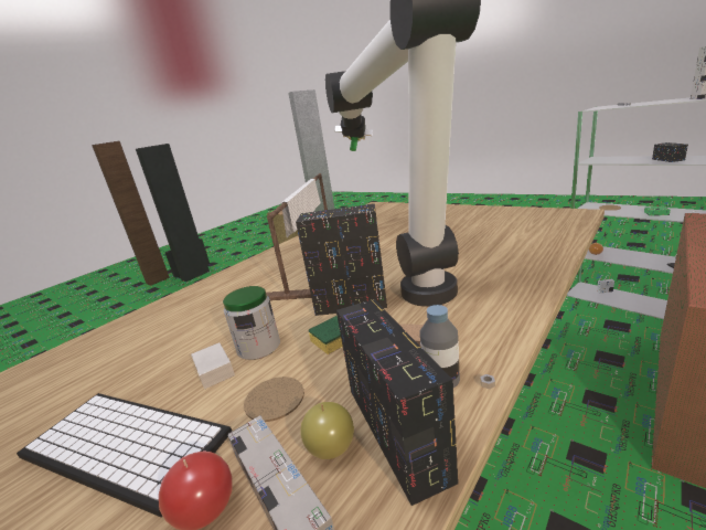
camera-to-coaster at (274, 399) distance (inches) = 23.4
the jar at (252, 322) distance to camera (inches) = 26.6
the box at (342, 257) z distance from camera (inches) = 30.6
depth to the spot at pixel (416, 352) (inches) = 16.3
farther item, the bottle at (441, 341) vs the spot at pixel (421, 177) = spot at pixel (421, 177)
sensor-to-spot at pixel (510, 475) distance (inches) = 51.5
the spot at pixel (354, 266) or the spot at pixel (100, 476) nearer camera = spot at pixel (100, 476)
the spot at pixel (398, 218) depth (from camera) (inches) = 57.3
